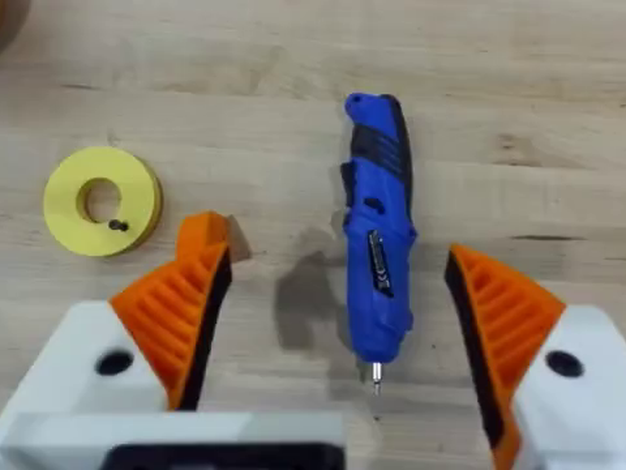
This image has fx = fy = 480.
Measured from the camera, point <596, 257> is 38.3 centimeters away.
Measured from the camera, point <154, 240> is 39.7 centimeters away.
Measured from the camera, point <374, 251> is 34.5 centimeters away.
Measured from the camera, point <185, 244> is 32.8 centimeters away.
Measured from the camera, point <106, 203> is 39.9 centimeters away.
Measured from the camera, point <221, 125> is 40.3 centimeters away.
